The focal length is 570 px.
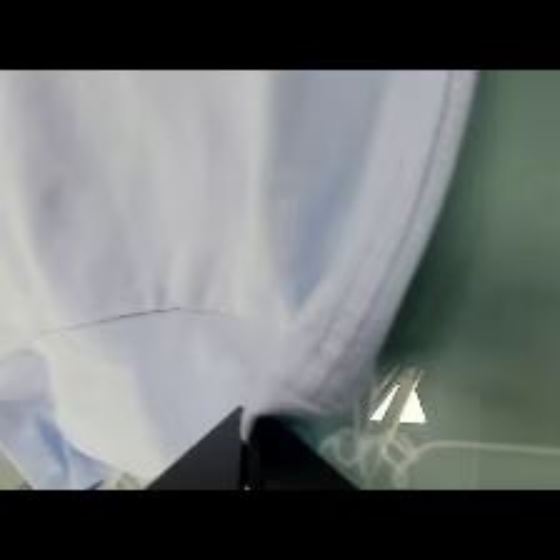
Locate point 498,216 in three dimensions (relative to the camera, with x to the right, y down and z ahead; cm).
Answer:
(5.4, -2.0, 12.2)

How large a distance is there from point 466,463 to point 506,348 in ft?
0.139

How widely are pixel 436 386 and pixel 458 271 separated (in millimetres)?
36

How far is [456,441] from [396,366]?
0.027 meters

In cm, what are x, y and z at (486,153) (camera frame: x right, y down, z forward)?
(5.0, -3.2, 11.8)

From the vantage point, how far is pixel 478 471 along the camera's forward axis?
160 millimetres

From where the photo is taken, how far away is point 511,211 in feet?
0.393

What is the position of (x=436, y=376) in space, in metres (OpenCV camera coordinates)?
(0.052, 0.017, 0.153)

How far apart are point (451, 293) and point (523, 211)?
0.027 metres

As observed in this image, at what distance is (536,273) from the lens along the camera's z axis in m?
0.123

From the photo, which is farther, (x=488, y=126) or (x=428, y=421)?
(x=428, y=421)

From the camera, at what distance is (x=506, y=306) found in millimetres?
131

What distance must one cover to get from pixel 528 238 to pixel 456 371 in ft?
0.138

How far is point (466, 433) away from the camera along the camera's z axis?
0.157 meters

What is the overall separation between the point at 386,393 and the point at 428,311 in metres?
0.033

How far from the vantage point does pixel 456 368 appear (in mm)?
149

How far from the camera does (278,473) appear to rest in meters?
0.141

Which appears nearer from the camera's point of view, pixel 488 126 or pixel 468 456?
pixel 488 126

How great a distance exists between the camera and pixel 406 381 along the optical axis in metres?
0.161

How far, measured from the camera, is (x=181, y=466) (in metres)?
0.143

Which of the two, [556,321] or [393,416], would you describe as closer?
[556,321]
